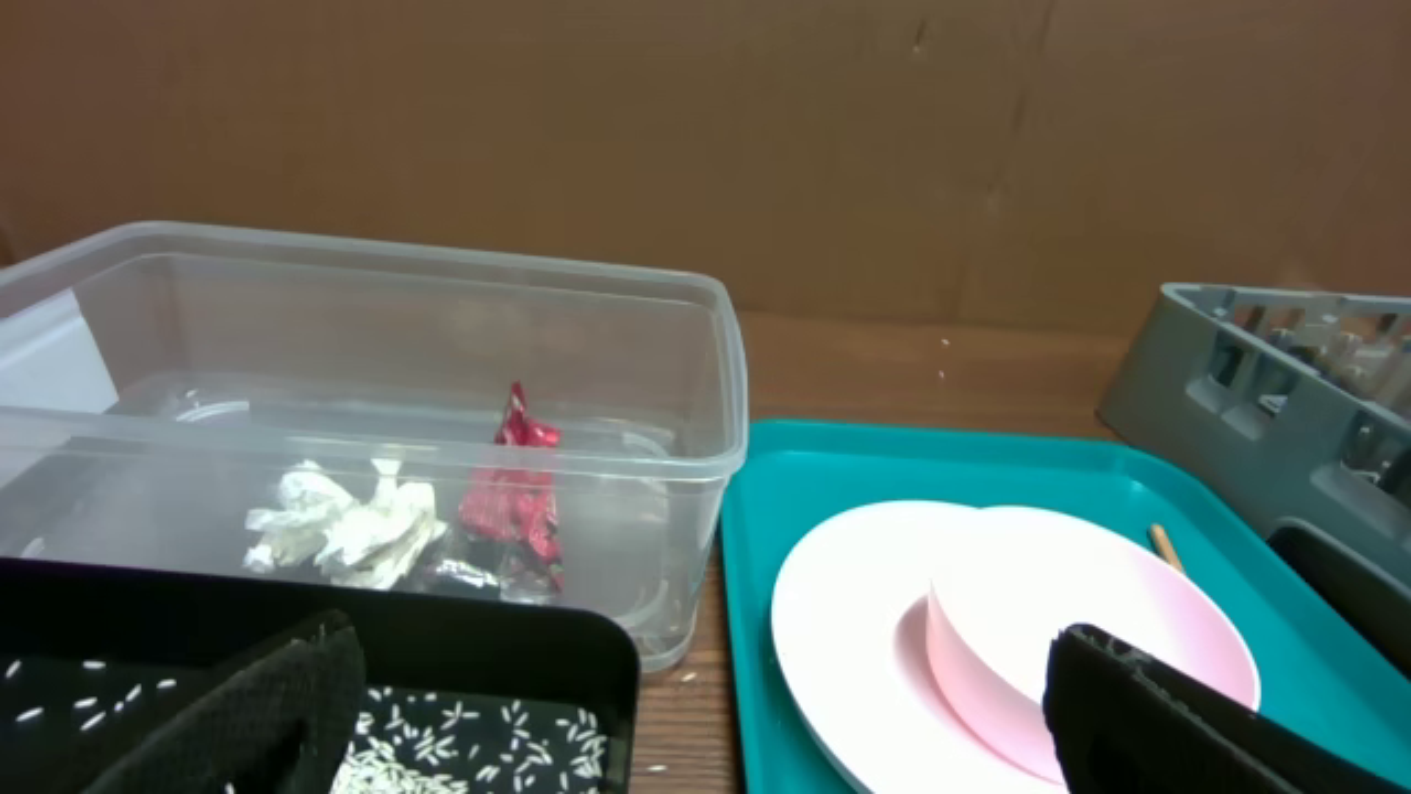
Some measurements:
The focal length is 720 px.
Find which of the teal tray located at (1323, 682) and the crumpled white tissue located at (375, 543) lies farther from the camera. the teal tray
